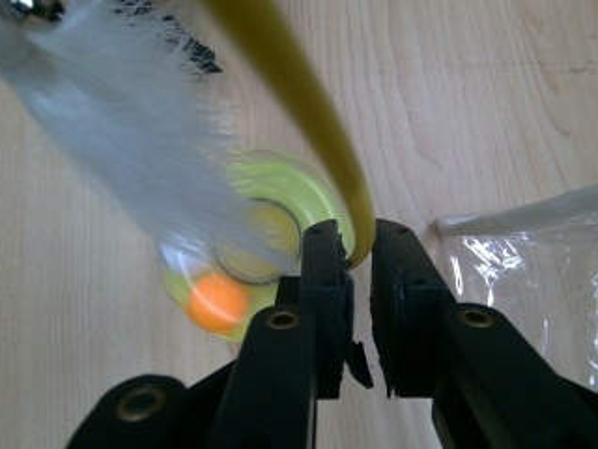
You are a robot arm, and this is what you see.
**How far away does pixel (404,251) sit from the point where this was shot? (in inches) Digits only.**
3.7

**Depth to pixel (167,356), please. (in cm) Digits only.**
21.8

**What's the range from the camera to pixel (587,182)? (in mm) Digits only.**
256

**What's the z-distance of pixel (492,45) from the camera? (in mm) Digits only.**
270

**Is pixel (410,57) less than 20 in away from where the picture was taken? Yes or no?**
yes

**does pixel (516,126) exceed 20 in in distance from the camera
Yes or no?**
no

